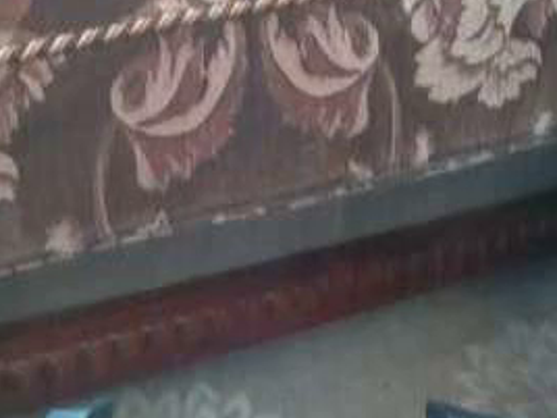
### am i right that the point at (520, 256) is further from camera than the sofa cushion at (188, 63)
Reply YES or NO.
YES

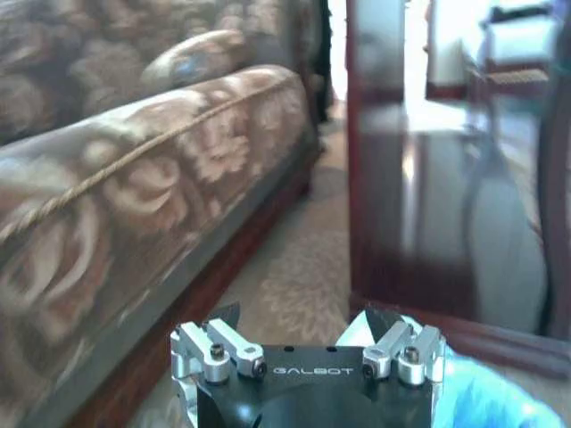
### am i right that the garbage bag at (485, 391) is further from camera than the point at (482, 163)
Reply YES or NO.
NO

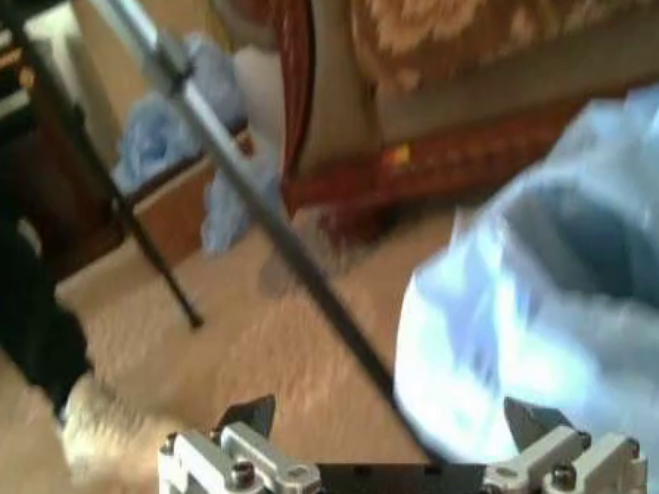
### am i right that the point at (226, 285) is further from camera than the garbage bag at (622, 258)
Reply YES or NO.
YES

